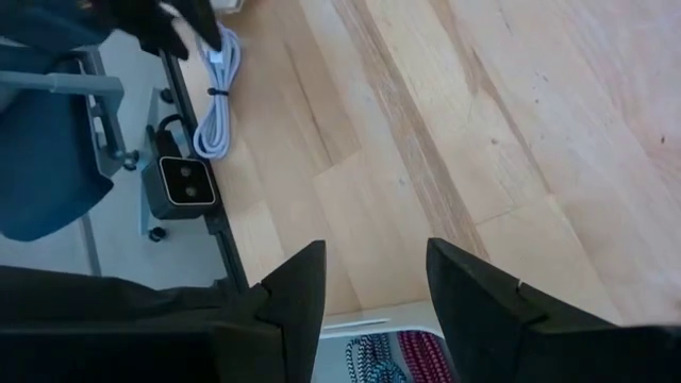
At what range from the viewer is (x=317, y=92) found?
26.7 cm

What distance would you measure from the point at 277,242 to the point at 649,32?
0.268 meters

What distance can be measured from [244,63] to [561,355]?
31.0 centimetres

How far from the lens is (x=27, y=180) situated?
1005mm

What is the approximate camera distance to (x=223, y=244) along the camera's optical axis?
1.000 ft

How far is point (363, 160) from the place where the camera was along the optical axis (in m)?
0.249

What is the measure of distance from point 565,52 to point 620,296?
138 millimetres

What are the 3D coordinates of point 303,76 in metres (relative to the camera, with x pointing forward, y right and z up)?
(0.273, -0.030, 0.093)

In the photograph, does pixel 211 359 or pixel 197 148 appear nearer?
pixel 211 359

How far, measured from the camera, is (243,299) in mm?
66

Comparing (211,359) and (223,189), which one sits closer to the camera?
(211,359)

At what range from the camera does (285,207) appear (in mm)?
277

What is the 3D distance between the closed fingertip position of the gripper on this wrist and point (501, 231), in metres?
0.131

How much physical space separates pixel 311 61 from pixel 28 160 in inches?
45.79

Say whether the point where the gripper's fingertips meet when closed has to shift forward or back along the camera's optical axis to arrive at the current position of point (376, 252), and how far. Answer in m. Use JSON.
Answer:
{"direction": "forward", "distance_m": 0.133}

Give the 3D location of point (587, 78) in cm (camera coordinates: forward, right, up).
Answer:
(19.1, 13.8, 6.5)

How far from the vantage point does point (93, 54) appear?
3.454 feet

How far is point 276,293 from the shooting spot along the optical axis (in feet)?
0.225

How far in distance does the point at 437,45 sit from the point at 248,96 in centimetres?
16.2

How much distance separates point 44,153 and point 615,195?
1.274 metres

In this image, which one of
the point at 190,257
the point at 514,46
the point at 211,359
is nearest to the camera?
the point at 211,359

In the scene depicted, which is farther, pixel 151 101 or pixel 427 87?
pixel 151 101

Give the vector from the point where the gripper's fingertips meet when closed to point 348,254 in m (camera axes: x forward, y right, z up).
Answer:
(0.142, -0.006, -0.026)

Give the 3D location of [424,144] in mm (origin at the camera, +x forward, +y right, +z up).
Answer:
(230, 55, 33)

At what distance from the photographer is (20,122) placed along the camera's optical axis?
1.026 m

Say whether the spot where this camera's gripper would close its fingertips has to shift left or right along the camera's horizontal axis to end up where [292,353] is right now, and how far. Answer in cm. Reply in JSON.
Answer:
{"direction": "left", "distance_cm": 2.0}

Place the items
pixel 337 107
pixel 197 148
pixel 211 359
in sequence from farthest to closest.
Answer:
pixel 197 148 > pixel 337 107 > pixel 211 359
